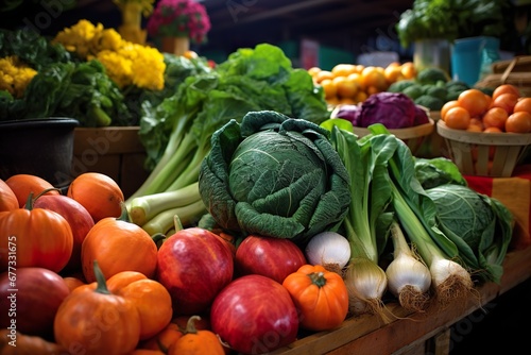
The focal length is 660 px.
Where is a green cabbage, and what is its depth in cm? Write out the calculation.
Location: (274, 178)
Opposite edges: (203, 161), (349, 196)
Apparent span = √((349 − 203)² + (196 − 161)²) = 150 px
Physical span ≈ 21.2 cm
Distance from the camera = focal length × physical span ÷ apparent span = 660 × 21.2 ÷ 150 = 93.3 cm
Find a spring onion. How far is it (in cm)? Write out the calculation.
Location: (408, 274)
Opposite edges: (393, 221), (418, 310)
Apparent span = √((418 − 393)² + (310 − 221)²) = 92 px
Physical span ≈ 13.2 cm
Distance from the camera = focal length × physical span ÷ apparent span = 660 × 13.2 ÷ 92 = 94.7 cm
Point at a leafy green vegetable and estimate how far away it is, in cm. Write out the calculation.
Location: (218, 107)
Opposite edges: (131, 197), (301, 69)
Apparent span = √((301 − 131)² + (197 − 69)²) = 213 px
Physical span ≈ 40.9 cm
Distance from the camera = focal length × physical span ÷ apparent span = 660 × 40.9 ÷ 213 = 126.7 cm
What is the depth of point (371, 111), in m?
1.399
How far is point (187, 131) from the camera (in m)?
1.283
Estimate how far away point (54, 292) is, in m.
0.747
